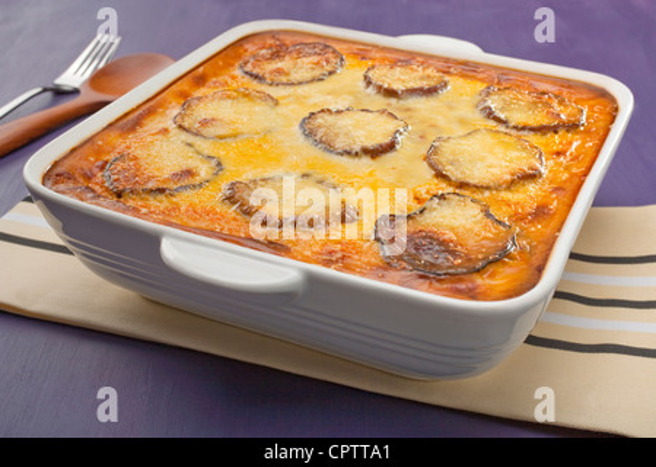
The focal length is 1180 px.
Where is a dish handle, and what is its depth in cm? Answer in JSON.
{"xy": [232, 272], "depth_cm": 46.9}
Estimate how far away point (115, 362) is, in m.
0.523
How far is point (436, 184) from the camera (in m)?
0.555
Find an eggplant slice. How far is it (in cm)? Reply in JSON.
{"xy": [445, 237], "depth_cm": 51.1}
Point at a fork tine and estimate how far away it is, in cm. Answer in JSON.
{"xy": [98, 56], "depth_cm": 78.3}
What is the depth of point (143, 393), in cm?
50.8
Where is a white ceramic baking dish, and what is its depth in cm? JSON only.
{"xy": [299, 283], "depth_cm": 46.3}
